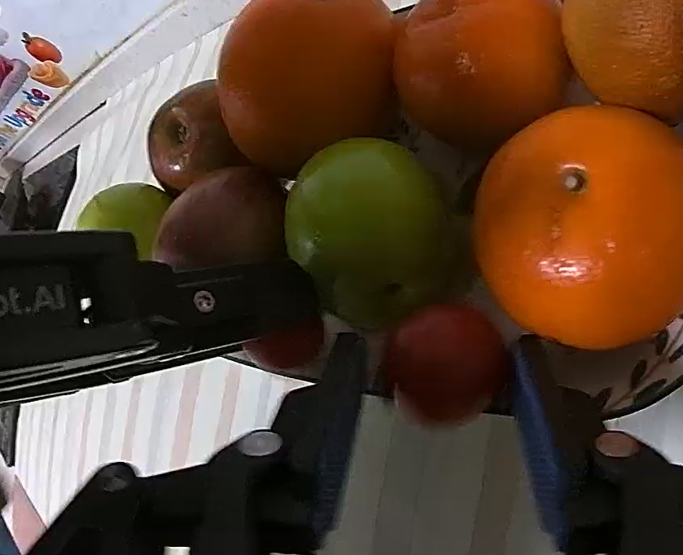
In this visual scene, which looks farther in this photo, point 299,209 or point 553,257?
point 299,209

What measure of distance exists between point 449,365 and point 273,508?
58 millimetres

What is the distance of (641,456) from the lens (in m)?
0.067

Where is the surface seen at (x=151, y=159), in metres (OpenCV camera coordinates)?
(-0.092, -0.053, 0.225)

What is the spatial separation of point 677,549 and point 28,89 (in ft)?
2.671

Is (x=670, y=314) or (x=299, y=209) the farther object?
(x=299, y=209)

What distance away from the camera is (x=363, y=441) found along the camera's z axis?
7.26 inches

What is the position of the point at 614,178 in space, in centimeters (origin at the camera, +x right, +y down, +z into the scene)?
(5.7, -2.0, 9.4)

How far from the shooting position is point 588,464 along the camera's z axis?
7.0 cm

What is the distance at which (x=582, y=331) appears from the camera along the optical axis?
0.105 meters

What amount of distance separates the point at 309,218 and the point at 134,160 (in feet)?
1.095

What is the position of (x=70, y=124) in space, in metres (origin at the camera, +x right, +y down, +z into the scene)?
(-0.417, -0.210, 0.655)

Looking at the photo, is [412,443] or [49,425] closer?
[412,443]

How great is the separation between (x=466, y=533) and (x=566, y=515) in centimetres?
9.9

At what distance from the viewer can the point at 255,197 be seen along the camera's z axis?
176mm

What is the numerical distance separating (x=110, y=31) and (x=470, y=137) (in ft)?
1.500

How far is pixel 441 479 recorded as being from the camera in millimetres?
160

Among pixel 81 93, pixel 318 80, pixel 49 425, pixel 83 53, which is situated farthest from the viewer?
pixel 81 93

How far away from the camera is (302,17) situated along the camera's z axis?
0.531 feet

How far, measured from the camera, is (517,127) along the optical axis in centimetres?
14.1

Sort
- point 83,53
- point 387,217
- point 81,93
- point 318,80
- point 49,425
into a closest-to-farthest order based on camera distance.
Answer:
point 387,217
point 318,80
point 49,425
point 83,53
point 81,93

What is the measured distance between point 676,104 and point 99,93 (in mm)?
621

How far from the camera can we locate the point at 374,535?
6.70 inches
